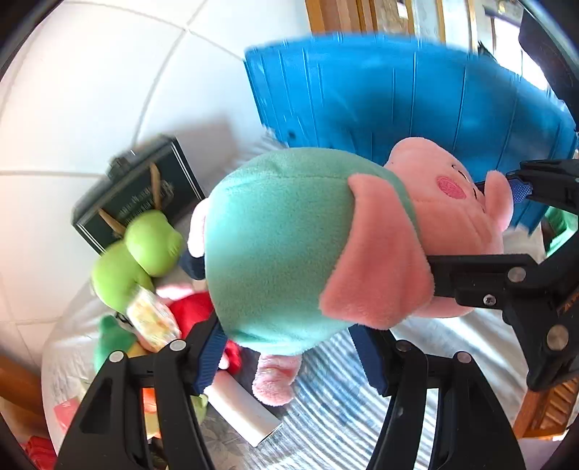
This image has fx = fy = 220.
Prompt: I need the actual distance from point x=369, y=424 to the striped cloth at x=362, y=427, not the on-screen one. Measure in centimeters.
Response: 0.9 centimeters

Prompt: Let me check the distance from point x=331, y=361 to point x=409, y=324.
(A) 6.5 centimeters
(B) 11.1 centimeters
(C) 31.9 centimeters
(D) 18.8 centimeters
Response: B

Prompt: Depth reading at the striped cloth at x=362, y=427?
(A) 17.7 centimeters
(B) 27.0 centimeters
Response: A

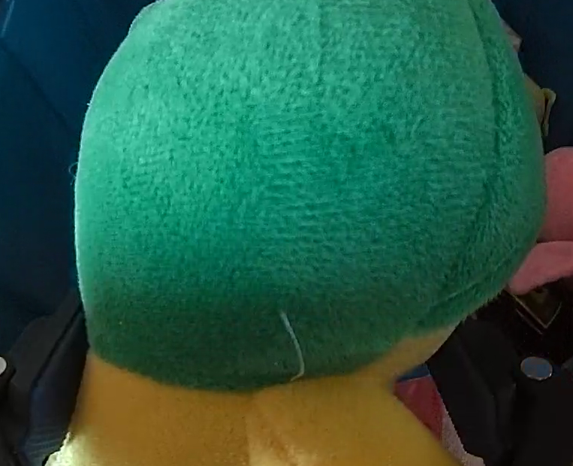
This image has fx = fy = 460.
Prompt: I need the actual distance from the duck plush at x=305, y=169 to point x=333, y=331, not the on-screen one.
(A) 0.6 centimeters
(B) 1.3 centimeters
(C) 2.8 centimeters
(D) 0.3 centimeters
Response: C

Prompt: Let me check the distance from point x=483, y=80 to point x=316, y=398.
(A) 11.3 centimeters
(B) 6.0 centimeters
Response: B

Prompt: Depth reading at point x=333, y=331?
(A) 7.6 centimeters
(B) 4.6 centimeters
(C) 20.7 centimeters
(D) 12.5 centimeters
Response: A

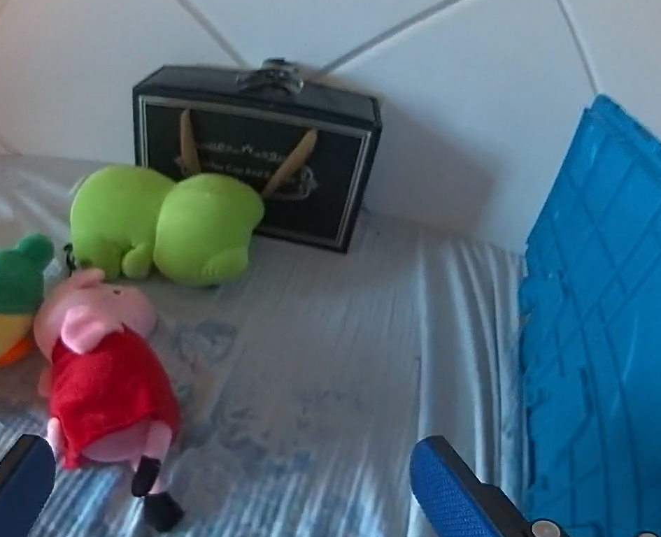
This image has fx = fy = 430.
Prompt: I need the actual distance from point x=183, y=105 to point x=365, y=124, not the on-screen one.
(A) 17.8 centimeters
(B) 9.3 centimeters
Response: A

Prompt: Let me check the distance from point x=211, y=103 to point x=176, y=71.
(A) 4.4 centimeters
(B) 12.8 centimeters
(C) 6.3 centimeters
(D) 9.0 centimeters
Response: D

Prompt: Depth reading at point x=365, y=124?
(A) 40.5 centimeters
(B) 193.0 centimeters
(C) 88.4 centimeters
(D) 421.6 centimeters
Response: A

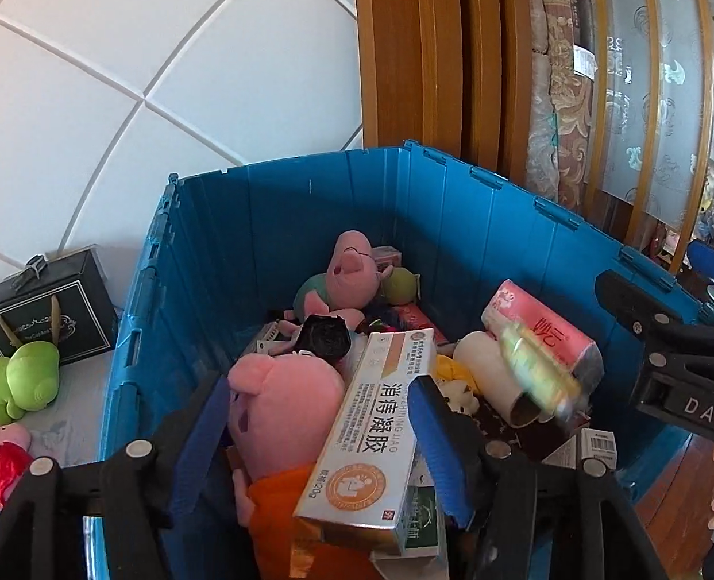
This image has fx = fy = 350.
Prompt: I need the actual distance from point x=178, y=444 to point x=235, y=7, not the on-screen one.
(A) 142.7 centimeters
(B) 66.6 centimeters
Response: B

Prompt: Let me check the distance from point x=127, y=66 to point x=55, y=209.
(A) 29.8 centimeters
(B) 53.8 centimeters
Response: A

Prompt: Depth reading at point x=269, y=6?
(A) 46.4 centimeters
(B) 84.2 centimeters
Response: A

